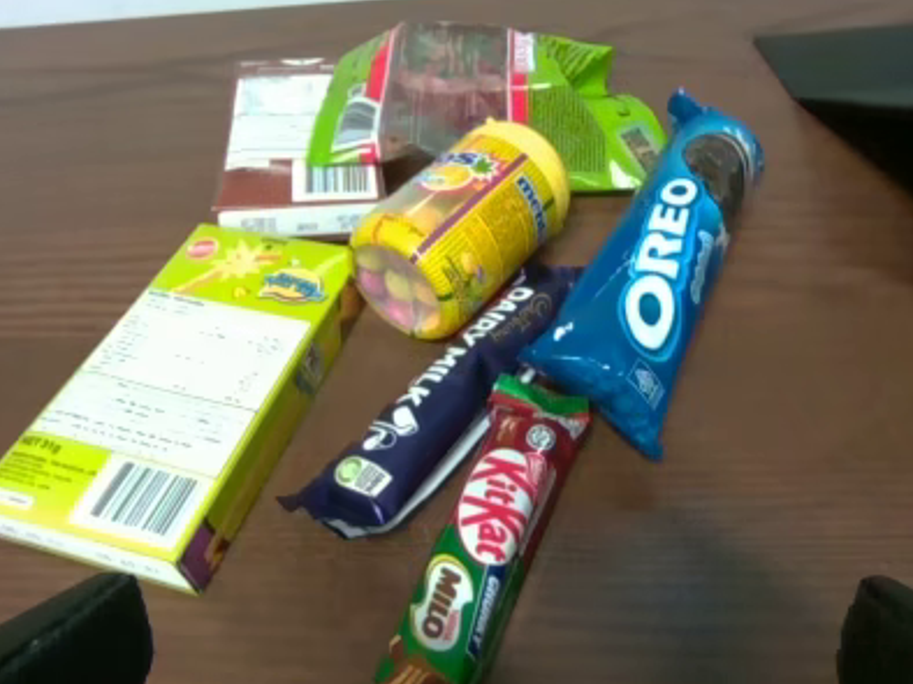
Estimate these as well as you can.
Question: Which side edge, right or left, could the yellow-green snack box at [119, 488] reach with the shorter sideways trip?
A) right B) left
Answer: B

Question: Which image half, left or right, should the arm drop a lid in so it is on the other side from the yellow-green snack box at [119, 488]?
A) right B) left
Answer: A

